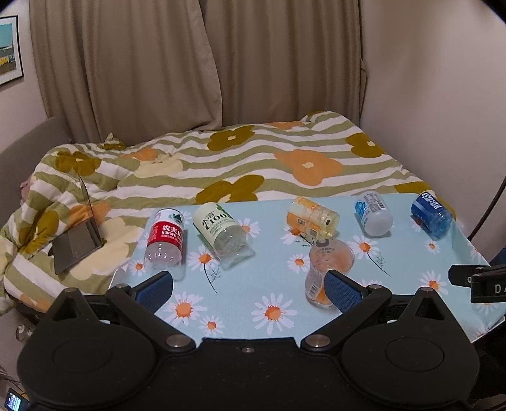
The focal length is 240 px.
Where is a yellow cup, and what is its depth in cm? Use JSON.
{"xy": [313, 218], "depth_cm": 37.9}
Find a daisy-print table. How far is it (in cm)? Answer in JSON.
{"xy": [278, 285], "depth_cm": 34.8}
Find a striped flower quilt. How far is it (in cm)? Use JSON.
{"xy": [221, 164], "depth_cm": 102.3}
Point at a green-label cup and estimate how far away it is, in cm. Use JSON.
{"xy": [223, 231], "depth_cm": 36.4}
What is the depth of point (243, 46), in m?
1.142
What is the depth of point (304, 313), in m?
0.307
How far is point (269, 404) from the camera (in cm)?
3.9
